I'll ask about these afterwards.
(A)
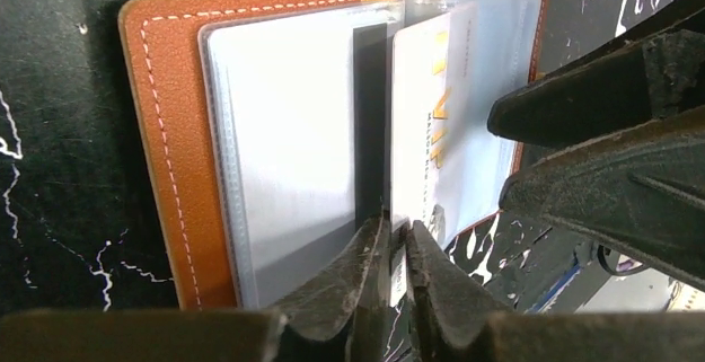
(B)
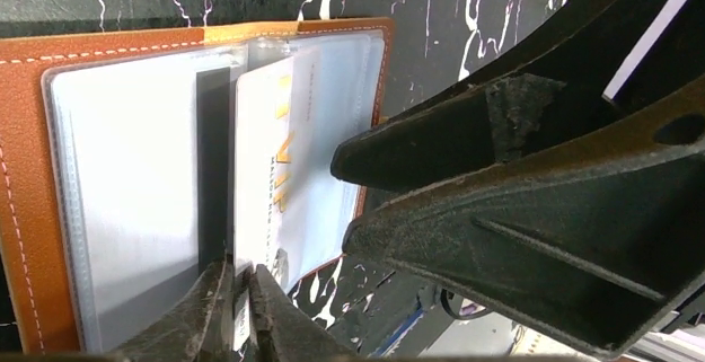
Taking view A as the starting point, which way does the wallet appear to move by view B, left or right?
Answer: left
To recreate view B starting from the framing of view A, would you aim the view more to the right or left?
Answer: right
